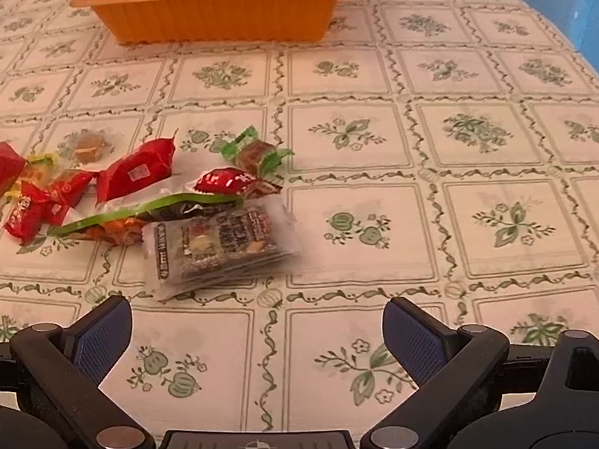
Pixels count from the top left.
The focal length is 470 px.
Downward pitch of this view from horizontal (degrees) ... 51
